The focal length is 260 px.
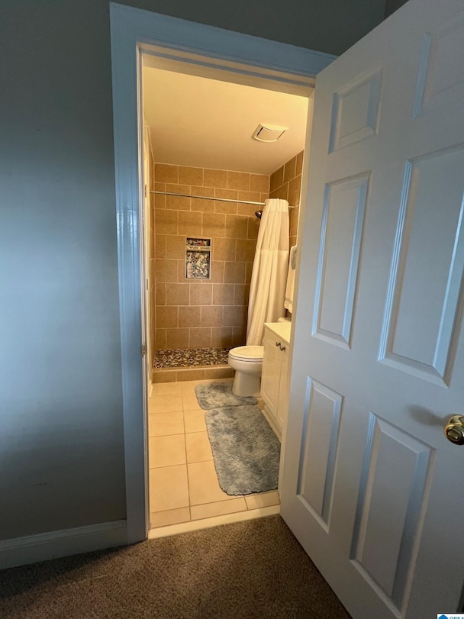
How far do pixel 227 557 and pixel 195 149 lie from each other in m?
3.10

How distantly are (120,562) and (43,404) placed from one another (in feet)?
2.59

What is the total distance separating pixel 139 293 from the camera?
105cm

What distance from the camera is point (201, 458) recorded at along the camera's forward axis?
1.80 meters

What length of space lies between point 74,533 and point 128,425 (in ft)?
1.84

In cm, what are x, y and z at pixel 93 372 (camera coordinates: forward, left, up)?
(107, 57, -26)

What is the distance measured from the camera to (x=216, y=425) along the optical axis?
2143 mm

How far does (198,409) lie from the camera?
2374 mm

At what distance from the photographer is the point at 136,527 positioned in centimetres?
123

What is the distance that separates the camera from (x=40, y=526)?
114 cm

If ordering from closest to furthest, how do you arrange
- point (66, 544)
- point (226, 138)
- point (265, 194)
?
point (66, 544) → point (226, 138) → point (265, 194)

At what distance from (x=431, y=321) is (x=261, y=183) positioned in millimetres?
3028

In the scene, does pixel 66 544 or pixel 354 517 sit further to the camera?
pixel 66 544

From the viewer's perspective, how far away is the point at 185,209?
10.3 ft

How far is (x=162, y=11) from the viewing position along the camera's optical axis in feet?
2.89

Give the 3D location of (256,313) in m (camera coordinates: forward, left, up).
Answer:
(2.91, -0.27, -0.04)

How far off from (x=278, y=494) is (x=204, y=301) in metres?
2.31

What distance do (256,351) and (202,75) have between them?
7.11 feet

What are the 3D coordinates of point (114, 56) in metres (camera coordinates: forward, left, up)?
(0.88, 0.41, 0.89)

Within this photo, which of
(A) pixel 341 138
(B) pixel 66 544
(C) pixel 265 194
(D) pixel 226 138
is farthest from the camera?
(C) pixel 265 194

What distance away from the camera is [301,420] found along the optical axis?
3.94 ft

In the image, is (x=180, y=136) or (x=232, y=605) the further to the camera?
(x=180, y=136)

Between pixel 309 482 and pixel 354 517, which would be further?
pixel 309 482
